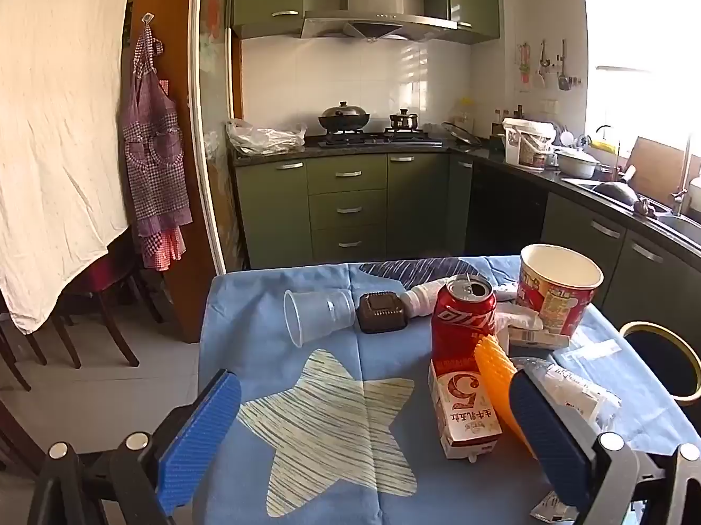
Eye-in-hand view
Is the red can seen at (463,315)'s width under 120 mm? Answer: yes
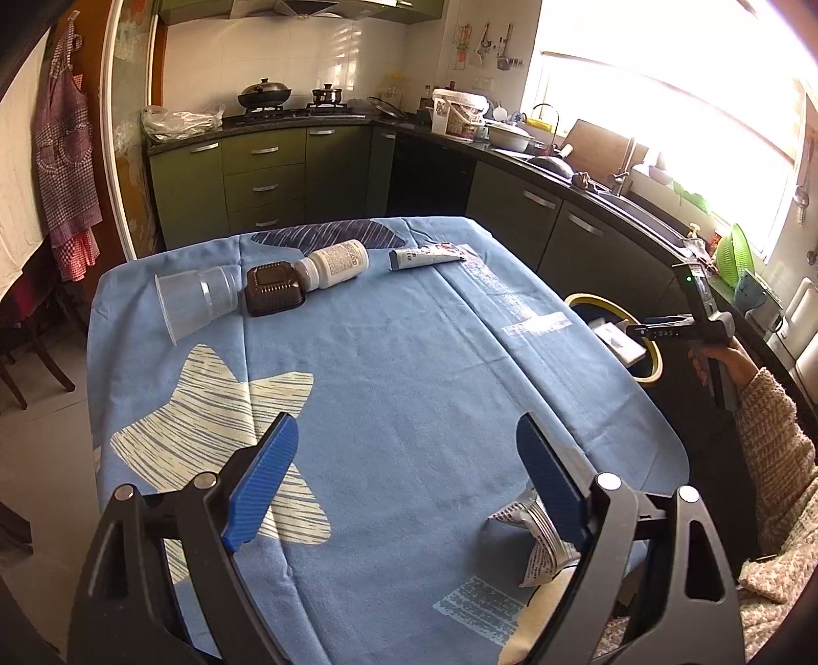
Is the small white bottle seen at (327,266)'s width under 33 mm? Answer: no
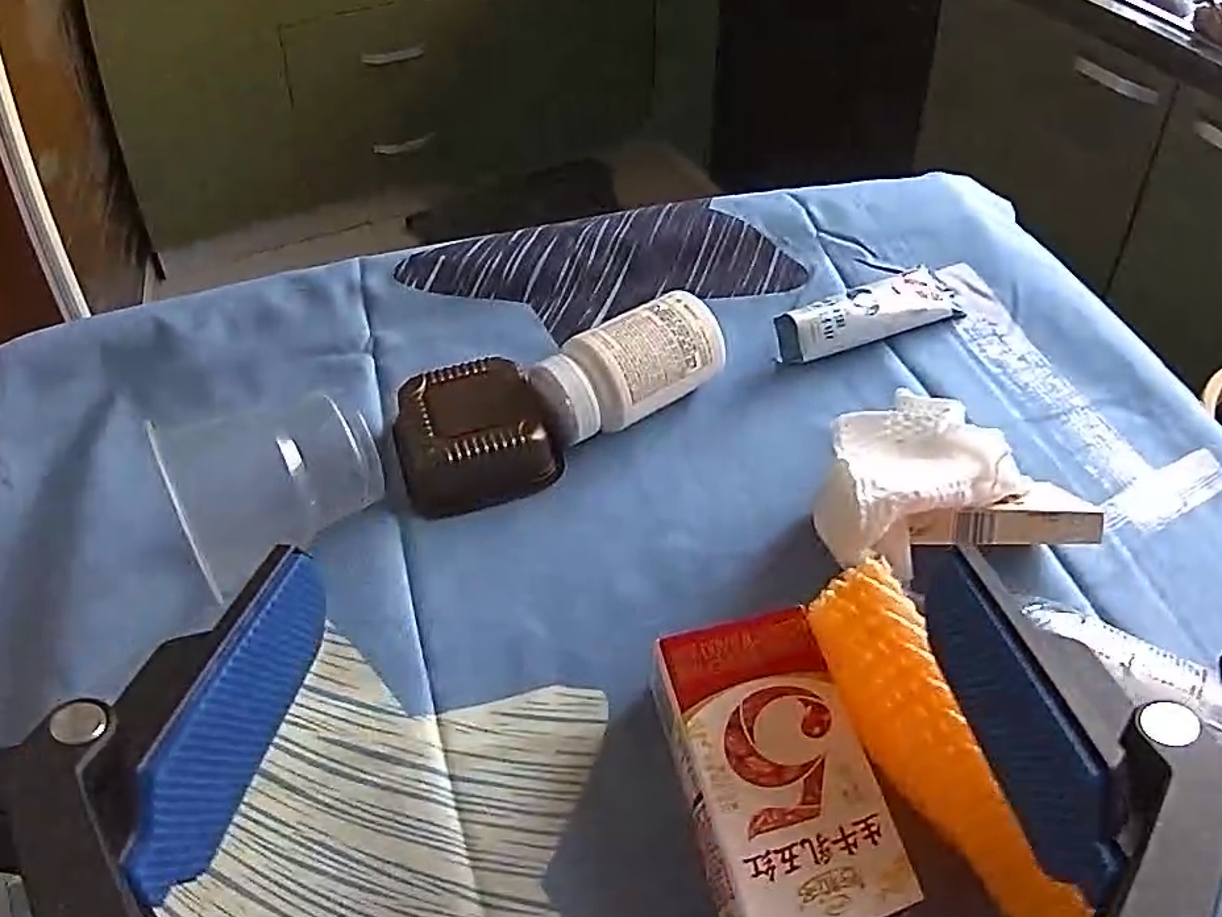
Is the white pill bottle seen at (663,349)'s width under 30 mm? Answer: no
